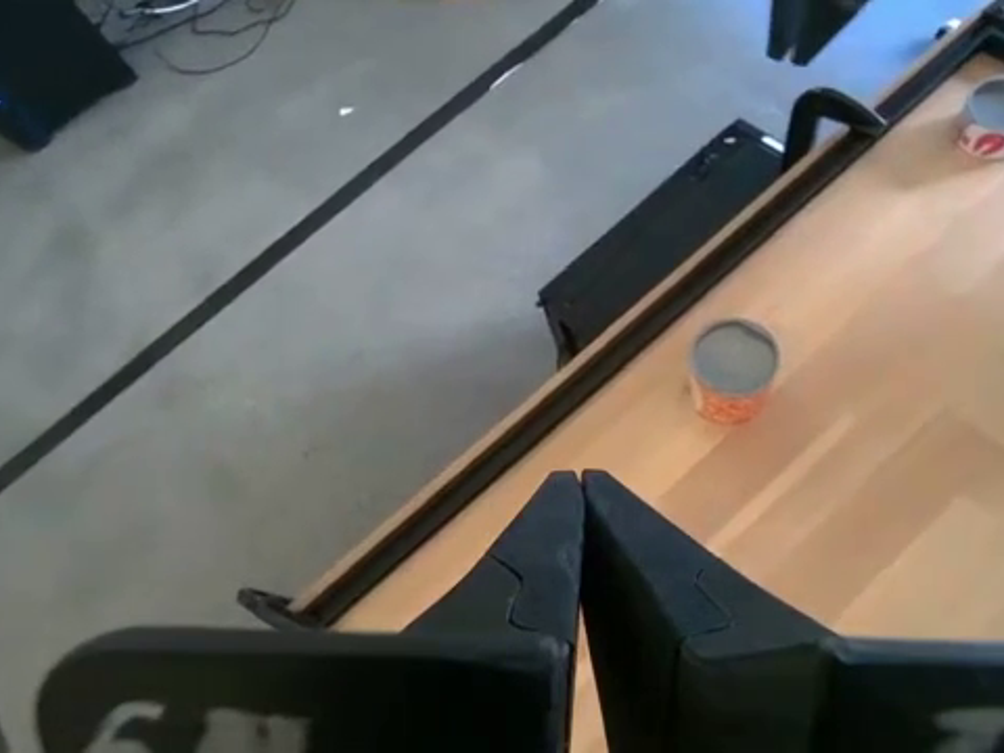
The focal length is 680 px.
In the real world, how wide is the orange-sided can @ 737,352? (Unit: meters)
0.06 m
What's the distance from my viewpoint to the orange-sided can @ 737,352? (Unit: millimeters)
503 mm
